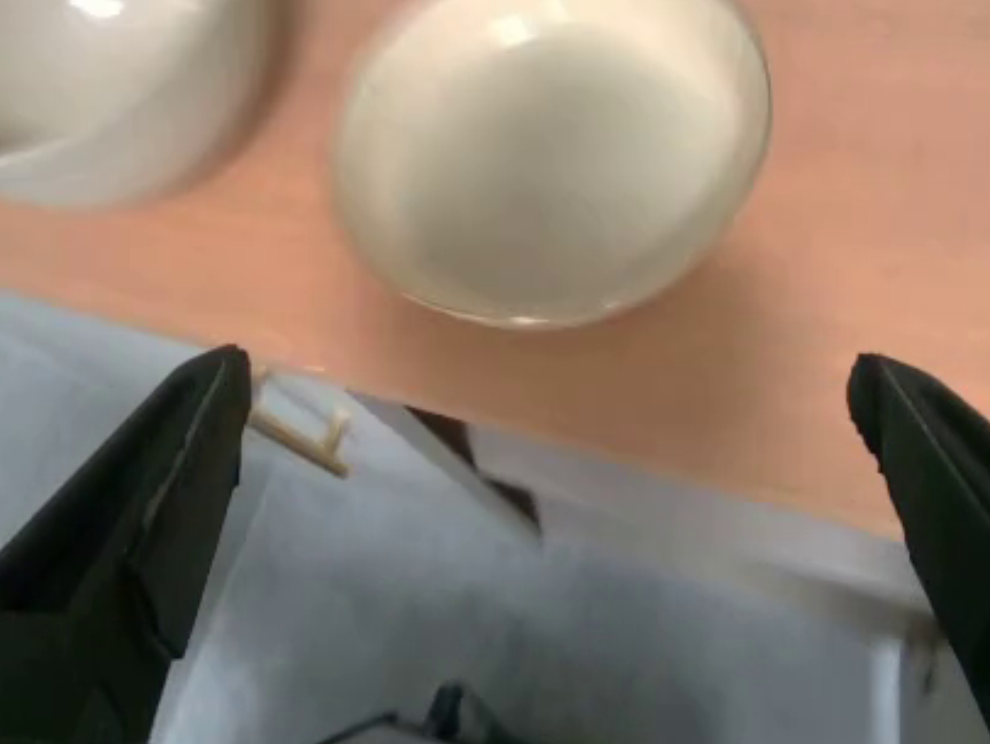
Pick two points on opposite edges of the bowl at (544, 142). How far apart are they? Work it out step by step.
Physical size ≈ 15.8 cm
Endpoints: (337, 142), (766, 142)
Apparent size = 766 - 337 = 429 px
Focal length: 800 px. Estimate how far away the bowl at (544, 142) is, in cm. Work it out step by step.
Distance from the camera = focal length · physical size / apparent size = 800 · 15.8 / 429 = 29.5 cm
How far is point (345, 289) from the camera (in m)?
0.30
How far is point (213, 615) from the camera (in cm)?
105.8
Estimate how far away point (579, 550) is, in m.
0.96
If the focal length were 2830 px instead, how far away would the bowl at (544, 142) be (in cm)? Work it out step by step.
Distance from the camera = focal length · physical size / apparent size = 2830 · 15.8 / 429 = 104.2 cm
